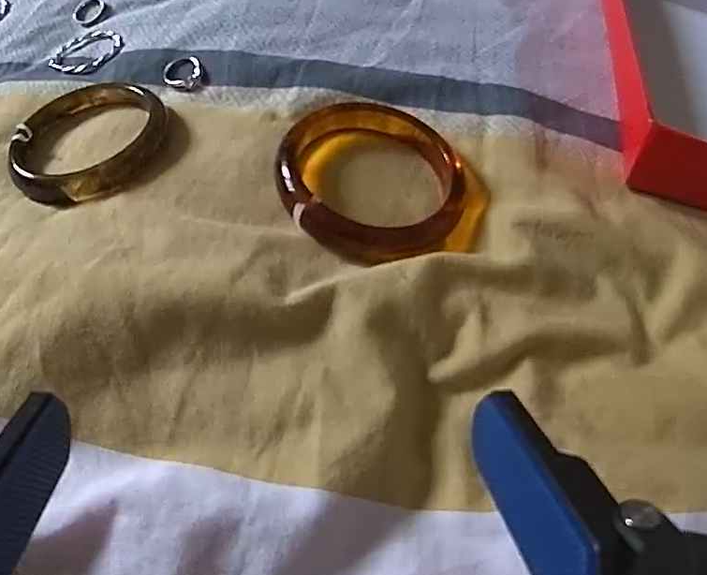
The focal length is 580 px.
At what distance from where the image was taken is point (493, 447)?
0.11 meters

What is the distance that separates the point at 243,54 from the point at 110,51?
0.255 ft

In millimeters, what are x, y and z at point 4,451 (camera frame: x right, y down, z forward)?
(-59, 30, 83)

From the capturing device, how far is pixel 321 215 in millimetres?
206

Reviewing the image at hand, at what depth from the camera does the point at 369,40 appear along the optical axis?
0.920ft

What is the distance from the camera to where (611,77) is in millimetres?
280

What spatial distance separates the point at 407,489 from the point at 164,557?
0.07 m

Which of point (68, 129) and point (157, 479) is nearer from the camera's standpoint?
point (157, 479)

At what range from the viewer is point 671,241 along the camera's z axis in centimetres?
22.0

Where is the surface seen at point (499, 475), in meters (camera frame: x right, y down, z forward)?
(0.030, 0.037, 0.108)

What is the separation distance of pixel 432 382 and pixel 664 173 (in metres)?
0.14

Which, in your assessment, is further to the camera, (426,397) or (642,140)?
(642,140)

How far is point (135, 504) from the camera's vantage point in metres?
0.15

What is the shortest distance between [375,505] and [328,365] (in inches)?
1.84

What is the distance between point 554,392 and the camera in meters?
0.18

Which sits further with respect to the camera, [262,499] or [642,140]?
[642,140]

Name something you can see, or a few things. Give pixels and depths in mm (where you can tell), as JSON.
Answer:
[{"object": "striped bed", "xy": [282, 358], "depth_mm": 181}, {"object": "orange bangle", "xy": [371, 189]}, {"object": "brown bangle", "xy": [90, 156]}]

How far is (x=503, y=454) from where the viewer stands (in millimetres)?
107
